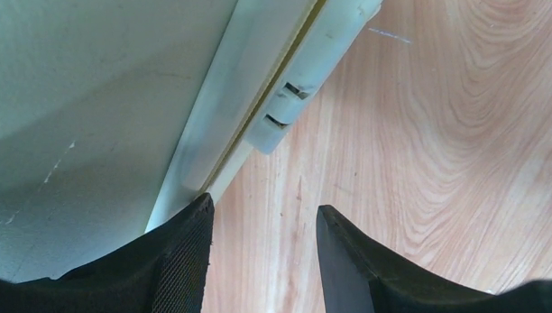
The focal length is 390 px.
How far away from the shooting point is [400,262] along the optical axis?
0.093 meters

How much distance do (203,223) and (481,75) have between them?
0.476 ft

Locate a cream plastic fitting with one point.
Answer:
(317, 54)

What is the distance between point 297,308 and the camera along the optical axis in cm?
34.5

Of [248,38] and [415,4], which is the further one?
[415,4]

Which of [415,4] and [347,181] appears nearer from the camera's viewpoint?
[415,4]

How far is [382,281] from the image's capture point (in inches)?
3.02

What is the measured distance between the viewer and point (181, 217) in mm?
123

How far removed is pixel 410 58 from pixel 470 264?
0.425 ft

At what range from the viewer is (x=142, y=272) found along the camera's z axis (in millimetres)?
78

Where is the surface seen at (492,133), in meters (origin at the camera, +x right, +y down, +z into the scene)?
(0.107, -0.011, 0.195)

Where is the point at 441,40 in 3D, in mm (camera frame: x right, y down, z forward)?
(78, -55, 186)

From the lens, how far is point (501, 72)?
0.180 meters

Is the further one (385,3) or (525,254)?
(525,254)

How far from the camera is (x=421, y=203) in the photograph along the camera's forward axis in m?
0.233

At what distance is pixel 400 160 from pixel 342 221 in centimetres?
11.6

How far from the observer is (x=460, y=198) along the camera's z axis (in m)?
0.219

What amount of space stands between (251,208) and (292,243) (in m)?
0.043
